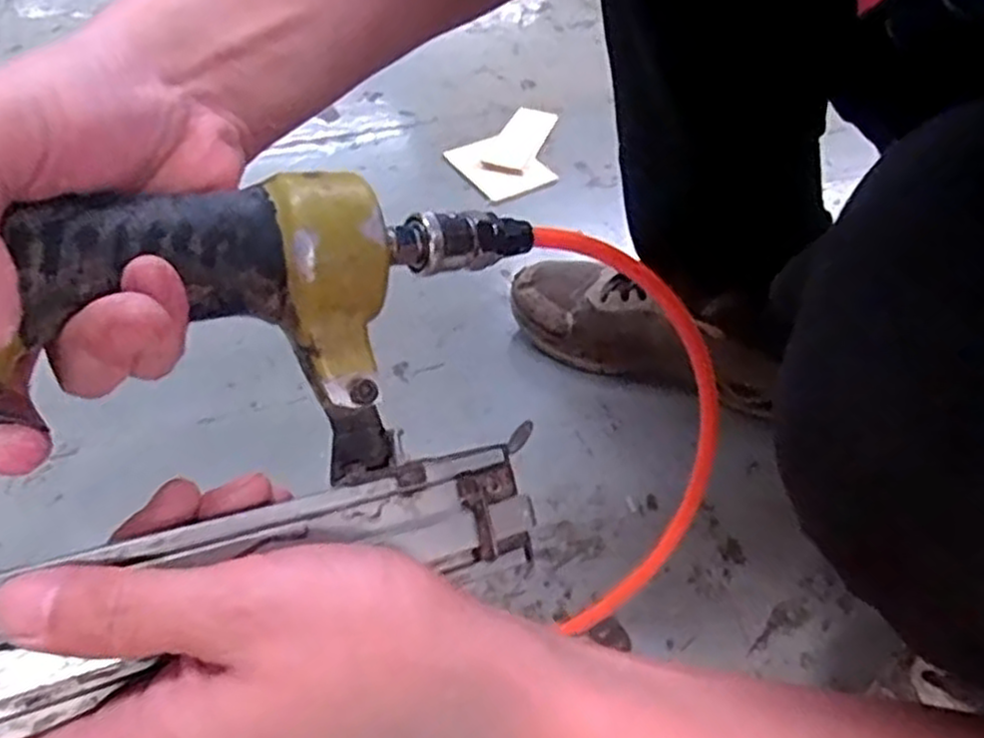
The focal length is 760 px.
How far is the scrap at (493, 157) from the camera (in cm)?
95.0
